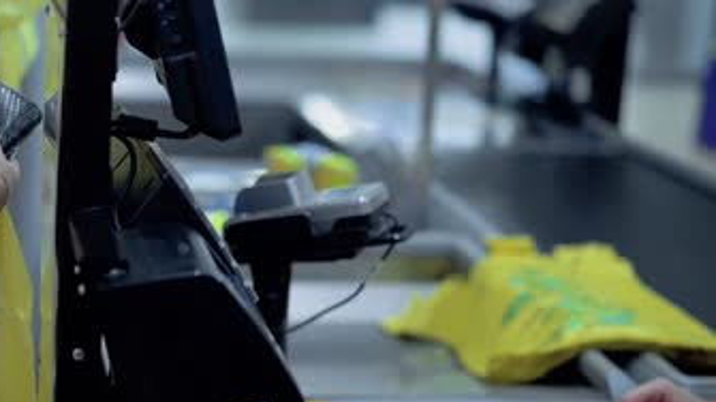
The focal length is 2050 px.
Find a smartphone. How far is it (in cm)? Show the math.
Location: (9, 116)
Endpoints: (7, 86), (11, 157)
Size in the image = sqrt((11 - 7)^2 + (157 - 86)^2) = 71 px
Real size: about 8.0 cm
Depth = focal length * real size / size in the image = 2050 * 8.0 / 71 = 231.0 cm
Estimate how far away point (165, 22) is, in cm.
191.7
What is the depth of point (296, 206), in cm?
253.8
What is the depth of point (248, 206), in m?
2.585
